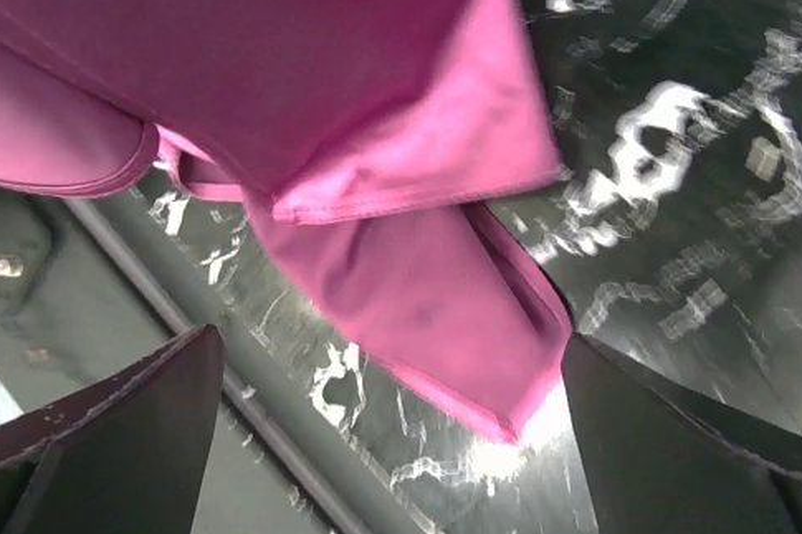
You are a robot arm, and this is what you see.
From the jaws, how far left or right is the cloth near (315,33) in metres? Number only. Use signs: + is left.
Answer:
+0.020
How far does the arm still need to advance before the fingertips are even with the cloth near (315,33) in metres? Number only.
Answer:
0.082
